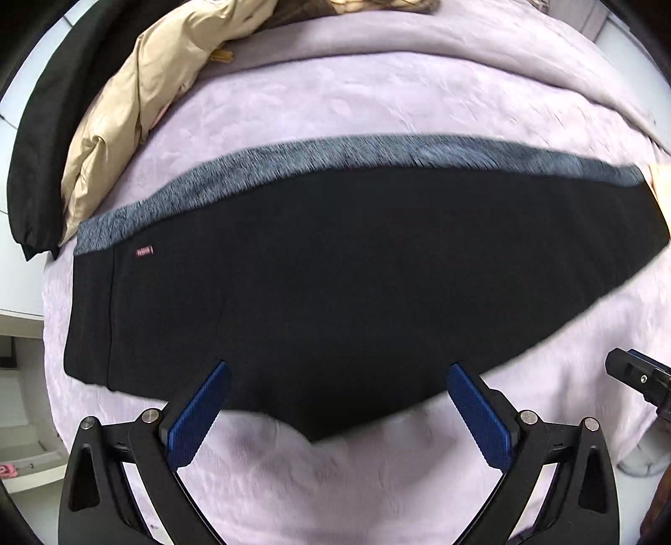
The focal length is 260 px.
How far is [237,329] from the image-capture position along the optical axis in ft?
0.55

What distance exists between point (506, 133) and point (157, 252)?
1.107 feet

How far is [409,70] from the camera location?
201 mm

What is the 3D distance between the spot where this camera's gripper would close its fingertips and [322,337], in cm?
3.0

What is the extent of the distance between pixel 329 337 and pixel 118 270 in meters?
0.21

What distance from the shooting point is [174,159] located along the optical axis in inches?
7.81

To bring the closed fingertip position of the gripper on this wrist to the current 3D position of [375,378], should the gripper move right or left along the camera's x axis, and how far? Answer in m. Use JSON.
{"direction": "right", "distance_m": 0.024}

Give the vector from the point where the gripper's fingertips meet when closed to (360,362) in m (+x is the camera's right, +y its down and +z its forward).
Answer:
(0.014, 0.012, 0.023)

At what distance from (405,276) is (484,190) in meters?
0.10

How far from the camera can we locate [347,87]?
20.2 centimetres

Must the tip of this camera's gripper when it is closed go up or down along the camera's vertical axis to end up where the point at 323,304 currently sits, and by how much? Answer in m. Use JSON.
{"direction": "up", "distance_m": 0.023}

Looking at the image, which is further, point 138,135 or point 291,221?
point 138,135

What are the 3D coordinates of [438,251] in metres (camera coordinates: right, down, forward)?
(0.066, -0.022, 0.160)

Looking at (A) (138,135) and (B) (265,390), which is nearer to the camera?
(B) (265,390)

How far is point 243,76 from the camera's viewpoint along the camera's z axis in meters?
0.21

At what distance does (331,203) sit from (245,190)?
0.07 m

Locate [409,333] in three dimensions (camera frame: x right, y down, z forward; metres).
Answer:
(0.044, 0.029, 0.153)

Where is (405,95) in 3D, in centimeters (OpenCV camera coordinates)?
(6.6, -18.3, 19.5)

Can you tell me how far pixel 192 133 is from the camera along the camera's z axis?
201 millimetres

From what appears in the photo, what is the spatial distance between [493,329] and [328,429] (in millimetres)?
130

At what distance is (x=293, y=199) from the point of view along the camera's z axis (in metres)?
0.17

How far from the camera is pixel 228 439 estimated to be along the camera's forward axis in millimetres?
160

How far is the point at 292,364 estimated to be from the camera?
159 mm

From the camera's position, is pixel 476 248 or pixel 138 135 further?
pixel 138 135

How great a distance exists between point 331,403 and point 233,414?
77 mm
